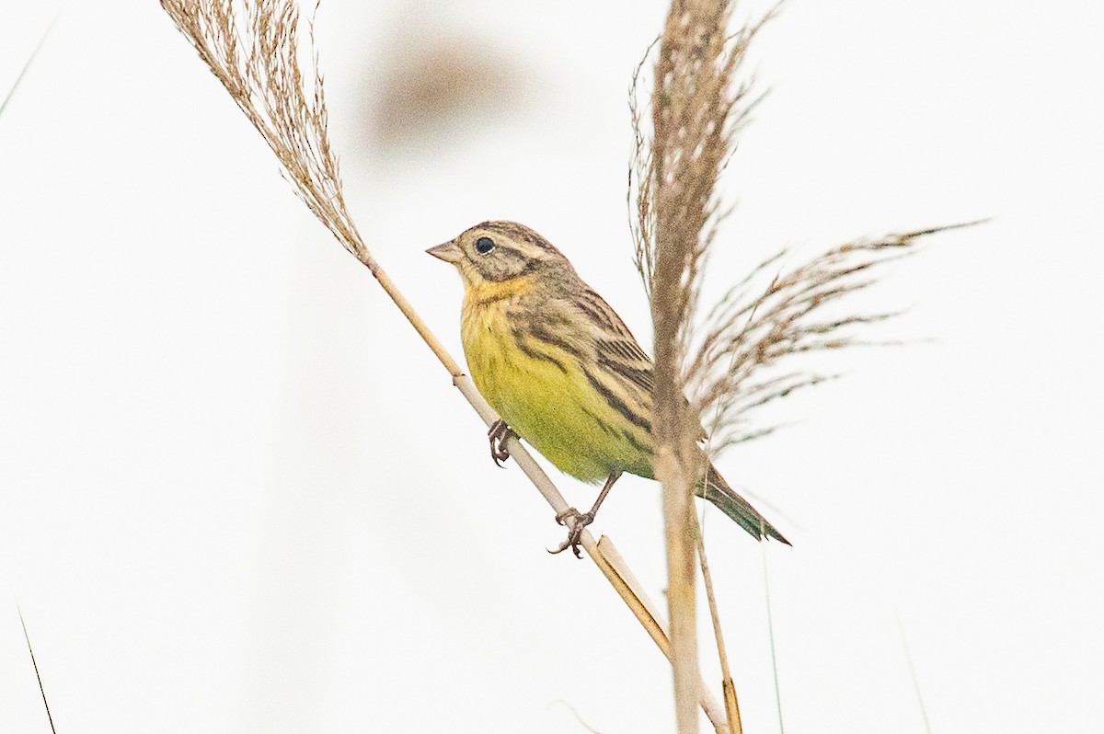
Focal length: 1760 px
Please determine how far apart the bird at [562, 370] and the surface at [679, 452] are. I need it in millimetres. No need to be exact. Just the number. 183
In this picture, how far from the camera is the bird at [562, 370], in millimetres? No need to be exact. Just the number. 509
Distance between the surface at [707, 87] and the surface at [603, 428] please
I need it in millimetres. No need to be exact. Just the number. 186
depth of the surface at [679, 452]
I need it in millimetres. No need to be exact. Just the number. 327
